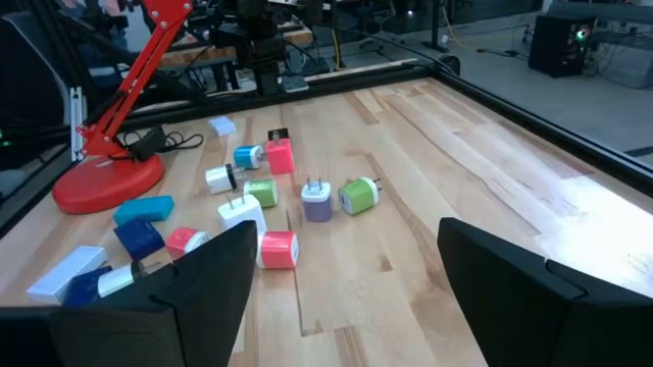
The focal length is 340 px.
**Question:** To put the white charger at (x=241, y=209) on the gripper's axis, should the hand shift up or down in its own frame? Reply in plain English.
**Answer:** To aim directly at the white charger at (x=241, y=209), the end effector must shift, in its own frame, down.

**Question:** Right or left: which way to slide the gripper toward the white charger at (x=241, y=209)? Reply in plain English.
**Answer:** The side of the gripper that the white charger at (x=241, y=209) is on is the left.

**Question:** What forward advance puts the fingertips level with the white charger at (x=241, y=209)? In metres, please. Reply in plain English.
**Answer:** To be level with the white charger at (x=241, y=209), the gripper must still advance 0.209 metres.

